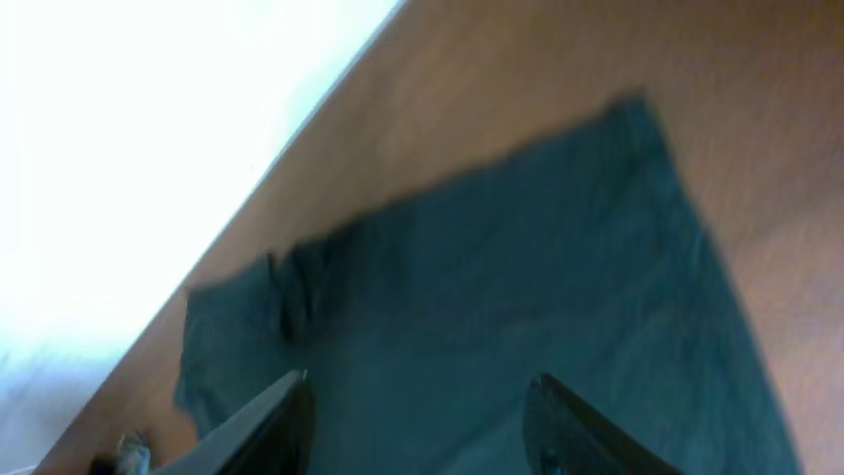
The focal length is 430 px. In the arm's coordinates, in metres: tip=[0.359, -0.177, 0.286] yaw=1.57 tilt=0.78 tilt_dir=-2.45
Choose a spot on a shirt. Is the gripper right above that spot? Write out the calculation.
Shirt: pixel (501, 290)
Where the gripper would land: (617, 323)
Error right in the image ≈ -0.098 m
Error up in the image ≈ 0.026 m
Image right, in the arm's axes = (cos(yaw), sin(yaw)) = (cos(1.57), sin(1.57)) = (0.001, 1.000)
Image up, in the arm's axes = (-sin(yaw), cos(yaw)) = (-1.000, 0.001)
Move = error right × image right + error up × image up = -0.098 × (0.001, 1.000) + 0.026 × (-1.000, 0.001) = (-0.026, -0.098) m
Target = tip + move = (0.359, -0.177) + (-0.026, -0.098) = (0.333, -0.275) m
Length of the move = √((-0.026)² + (-0.098)²) = 0.101 m
Lined up (within 0.02 m)? 0.101 ≥ 0.02, so no
